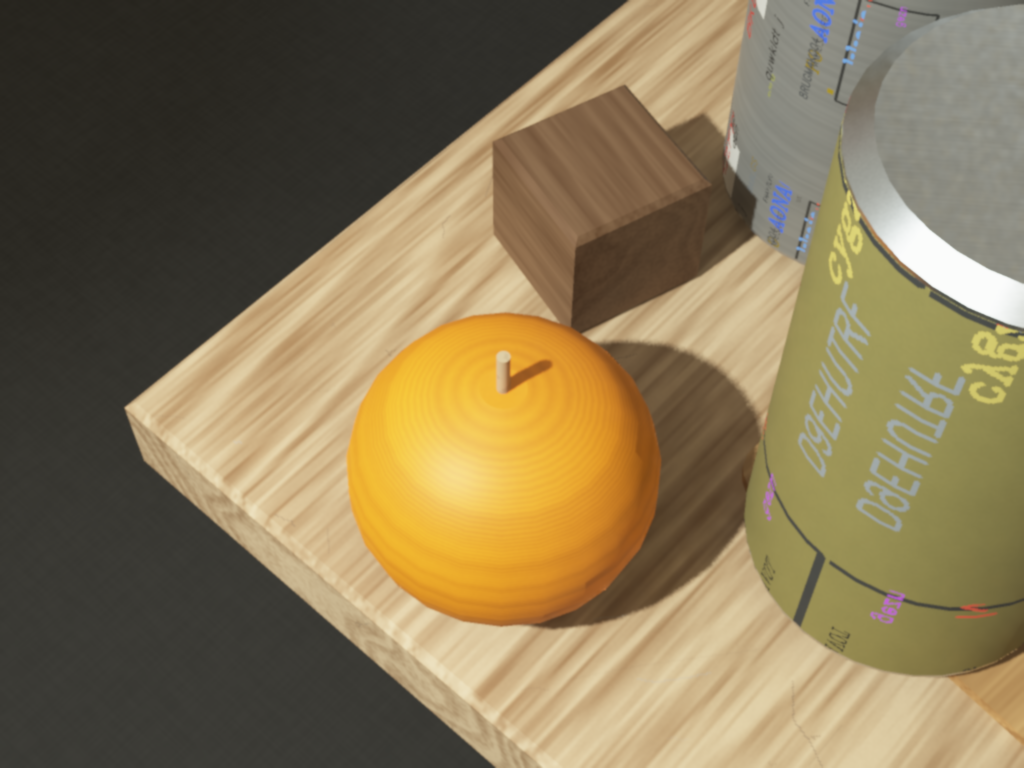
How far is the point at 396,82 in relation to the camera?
1.50 metres

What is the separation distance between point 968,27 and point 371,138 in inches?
48.95

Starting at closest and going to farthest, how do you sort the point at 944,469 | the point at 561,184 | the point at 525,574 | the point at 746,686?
the point at 944,469 → the point at 525,574 → the point at 746,686 → the point at 561,184

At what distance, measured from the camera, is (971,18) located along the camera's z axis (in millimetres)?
241

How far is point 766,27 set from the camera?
0.33 metres

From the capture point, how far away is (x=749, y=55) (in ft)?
1.13

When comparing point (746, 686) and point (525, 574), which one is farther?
point (746, 686)

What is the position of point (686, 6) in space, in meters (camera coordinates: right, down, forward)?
(0.047, -0.103, 0.423)

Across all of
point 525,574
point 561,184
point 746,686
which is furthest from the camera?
point 561,184

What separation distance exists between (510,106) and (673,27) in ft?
0.17

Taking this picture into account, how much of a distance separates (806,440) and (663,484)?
0.07 meters

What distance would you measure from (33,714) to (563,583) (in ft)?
3.10

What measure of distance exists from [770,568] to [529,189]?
9.8cm

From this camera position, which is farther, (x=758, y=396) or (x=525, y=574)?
(x=758, y=396)

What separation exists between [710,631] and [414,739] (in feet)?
2.76

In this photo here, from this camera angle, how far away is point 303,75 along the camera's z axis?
150.0 centimetres

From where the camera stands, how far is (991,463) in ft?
0.79

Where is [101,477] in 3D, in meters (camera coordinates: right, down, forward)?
(-0.330, 0.075, 1.249)

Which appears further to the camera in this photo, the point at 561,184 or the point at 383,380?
the point at 561,184

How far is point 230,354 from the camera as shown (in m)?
0.36

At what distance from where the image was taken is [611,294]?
1.163 feet

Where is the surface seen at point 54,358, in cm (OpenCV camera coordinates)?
(-38.7, -2.2, 131.3)

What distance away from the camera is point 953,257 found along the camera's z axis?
216mm
